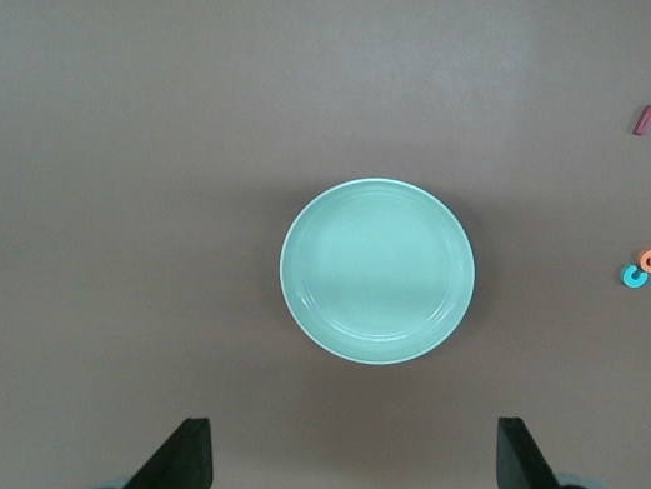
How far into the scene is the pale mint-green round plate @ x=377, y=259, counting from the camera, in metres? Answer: Depth: 0.509 metres.
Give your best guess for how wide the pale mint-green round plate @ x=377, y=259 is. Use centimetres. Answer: I'd say 19.6 centimetres.
